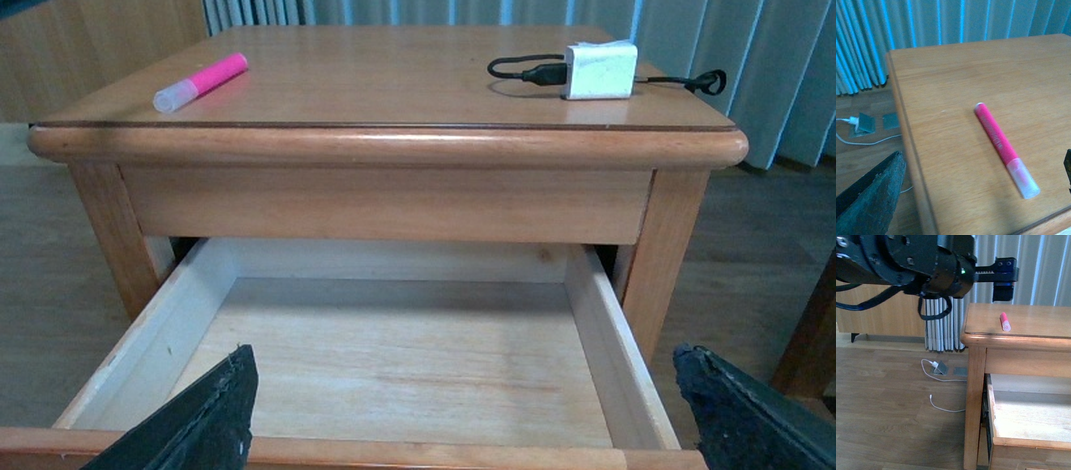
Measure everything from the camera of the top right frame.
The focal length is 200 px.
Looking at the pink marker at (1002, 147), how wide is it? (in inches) around 0.6 in
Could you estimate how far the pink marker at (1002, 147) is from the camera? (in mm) around 211 mm
